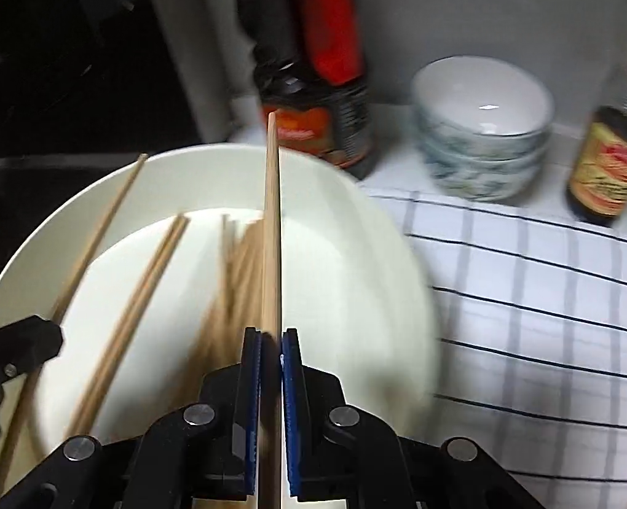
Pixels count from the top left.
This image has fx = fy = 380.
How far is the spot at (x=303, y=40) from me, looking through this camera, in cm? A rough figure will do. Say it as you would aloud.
Twenty-five centimetres.
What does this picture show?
It shows a gripper holding a thin wooden stick above a pale round dish, with bottles and stacked bowls in the background.
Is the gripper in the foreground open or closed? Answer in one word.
Closed
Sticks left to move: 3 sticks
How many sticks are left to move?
There are 3 sticks left to move.
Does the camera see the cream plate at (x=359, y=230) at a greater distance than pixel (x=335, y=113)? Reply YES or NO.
NO.
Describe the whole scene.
A black gripper holds a wooden stick upright over a large, round, pale dish with more wooden sticks in it. Behind the dish are dark bottles and a stack of patterned bowls. To the right is a white surface with a grid of dark lines.
